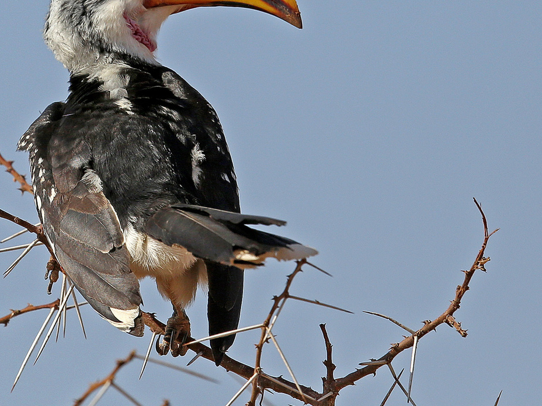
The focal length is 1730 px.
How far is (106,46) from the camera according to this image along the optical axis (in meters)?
8.81

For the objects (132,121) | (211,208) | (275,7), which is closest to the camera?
(211,208)

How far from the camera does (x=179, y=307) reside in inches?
281

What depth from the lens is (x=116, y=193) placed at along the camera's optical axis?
705 cm

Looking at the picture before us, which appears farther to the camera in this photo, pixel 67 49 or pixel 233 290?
pixel 67 49

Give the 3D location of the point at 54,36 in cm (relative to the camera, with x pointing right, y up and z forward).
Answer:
(-114, 88, 912)

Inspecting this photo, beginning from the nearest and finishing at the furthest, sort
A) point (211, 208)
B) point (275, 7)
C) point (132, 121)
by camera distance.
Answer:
1. point (211, 208)
2. point (132, 121)
3. point (275, 7)

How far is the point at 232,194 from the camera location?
7.70m

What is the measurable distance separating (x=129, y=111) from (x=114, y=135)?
0.28 m

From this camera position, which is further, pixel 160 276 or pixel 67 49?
pixel 67 49

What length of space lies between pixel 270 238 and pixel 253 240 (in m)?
0.07

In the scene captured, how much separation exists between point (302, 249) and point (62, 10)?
4.31 m

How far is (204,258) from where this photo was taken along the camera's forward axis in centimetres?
560

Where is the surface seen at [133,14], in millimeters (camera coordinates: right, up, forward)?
(-727, 995, 9127)

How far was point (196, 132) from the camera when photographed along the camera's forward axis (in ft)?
25.5

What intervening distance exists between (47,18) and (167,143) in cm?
234

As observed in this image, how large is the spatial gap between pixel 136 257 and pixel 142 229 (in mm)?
135

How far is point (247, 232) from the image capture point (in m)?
5.59

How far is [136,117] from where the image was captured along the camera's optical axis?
7.55 m

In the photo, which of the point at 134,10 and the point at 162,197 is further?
the point at 134,10

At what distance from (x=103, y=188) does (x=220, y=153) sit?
92 cm

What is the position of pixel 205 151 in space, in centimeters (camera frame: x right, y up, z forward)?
(-29, 23, 767)

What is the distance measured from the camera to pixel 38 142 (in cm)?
788
